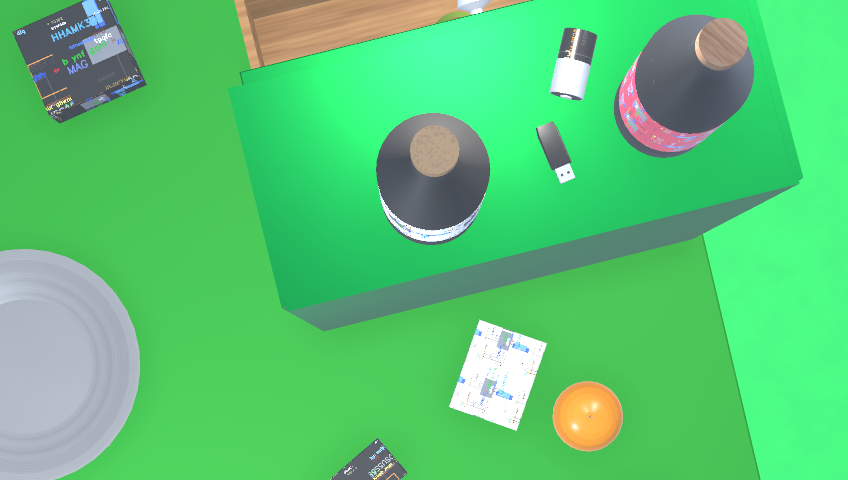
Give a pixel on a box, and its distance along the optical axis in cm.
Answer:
[497, 375], 211.3 cm

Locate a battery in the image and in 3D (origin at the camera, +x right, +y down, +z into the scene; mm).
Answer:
(573, 63), at (112, -132, 1525)

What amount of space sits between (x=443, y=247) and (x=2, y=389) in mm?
757

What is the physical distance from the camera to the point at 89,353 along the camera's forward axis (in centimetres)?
213.1

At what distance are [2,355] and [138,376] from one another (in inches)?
5.79

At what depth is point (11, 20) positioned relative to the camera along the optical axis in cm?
215.9

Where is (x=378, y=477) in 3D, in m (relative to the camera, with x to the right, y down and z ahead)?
(-0.047, 0.244, 2.099)

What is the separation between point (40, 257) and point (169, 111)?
204mm

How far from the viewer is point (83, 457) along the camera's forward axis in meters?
2.11

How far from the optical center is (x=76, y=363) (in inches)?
83.85

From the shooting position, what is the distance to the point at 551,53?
1.55 metres

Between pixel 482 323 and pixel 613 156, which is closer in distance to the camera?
pixel 613 156

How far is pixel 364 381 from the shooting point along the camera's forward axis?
2134mm

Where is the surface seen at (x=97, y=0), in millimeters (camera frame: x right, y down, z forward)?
(-335, -246, 2096)

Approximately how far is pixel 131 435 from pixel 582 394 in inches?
18.56

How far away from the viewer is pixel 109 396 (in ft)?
6.95

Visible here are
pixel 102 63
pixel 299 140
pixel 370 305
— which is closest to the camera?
pixel 299 140

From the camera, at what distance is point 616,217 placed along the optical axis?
1.54 metres

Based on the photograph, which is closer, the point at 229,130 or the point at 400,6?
the point at 400,6
